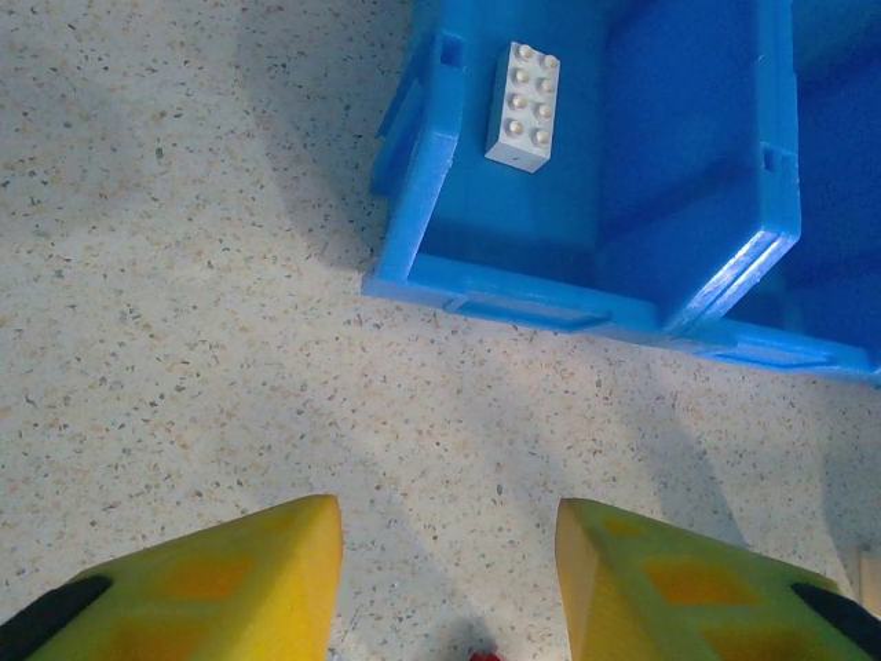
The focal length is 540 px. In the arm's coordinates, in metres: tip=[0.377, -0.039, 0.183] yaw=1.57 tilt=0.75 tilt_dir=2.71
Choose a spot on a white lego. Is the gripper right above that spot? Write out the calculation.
White lego: pixel (523, 103)
Going straight down, the gripper lands at: (317, 469)
Offset right in the image ≈ 0.098 m
Offset up in the image ≈ 0.192 m
Image right, in the arm's axes = (cos(yaw), sin(yaw)) = (cos(1.57), sin(1.57)) = (0.001, 1.000)
Image up, in the arm's axes = (-sin(yaw), cos(yaw)) = (-1.000, 0.001)
Move = offset right * image right + offset up * image up = 0.098 * (0.001, 1.000) + 0.192 * (-1.000, 0.001) = (-0.192, 0.098) m
Target = tip + move = (0.377, -0.039) + (-0.192, 0.098) = (0.185, 0.059) m
Distance to move = sqrt((-0.192)^2 + 0.098^2) = 0.216 m
Lined up (within 0.02 m)? 0.216 >= 0.02, so no
